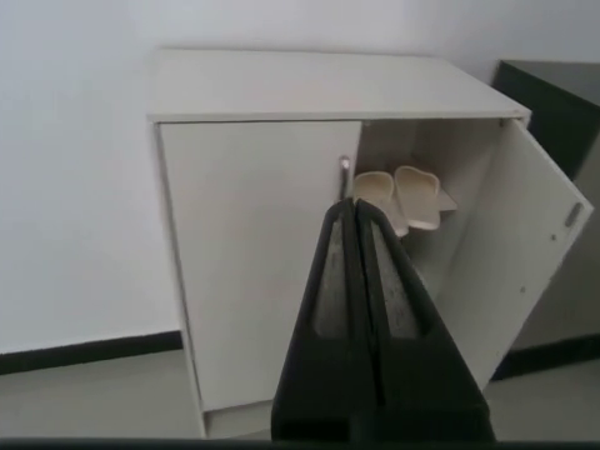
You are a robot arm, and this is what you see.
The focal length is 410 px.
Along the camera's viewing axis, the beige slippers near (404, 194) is 697 mm out.
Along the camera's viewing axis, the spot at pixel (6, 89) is 636 mm out.
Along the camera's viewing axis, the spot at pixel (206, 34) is 645 mm out.
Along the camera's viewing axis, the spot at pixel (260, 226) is 541 mm out.
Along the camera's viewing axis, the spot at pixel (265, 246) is 566 mm out.
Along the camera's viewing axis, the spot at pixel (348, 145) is 503 mm out.
